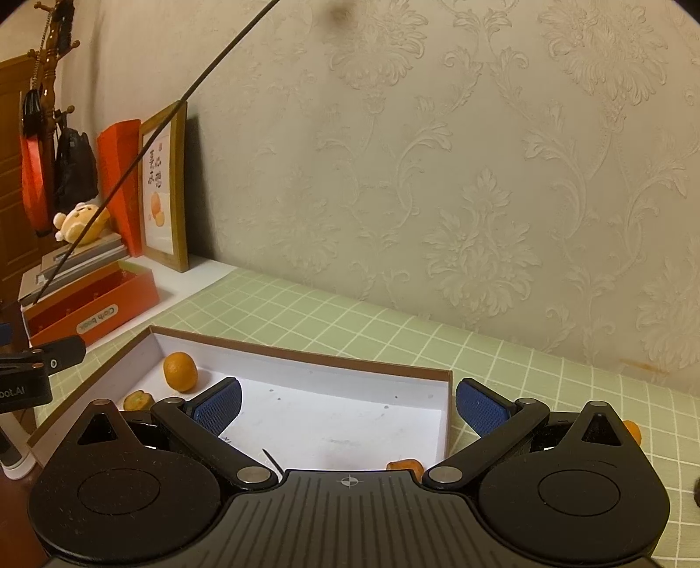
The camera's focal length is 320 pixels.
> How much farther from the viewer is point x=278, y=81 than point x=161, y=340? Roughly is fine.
Approximately 5 cm
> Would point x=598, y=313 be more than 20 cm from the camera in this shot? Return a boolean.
True
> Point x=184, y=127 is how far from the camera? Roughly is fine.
Approximately 50 cm
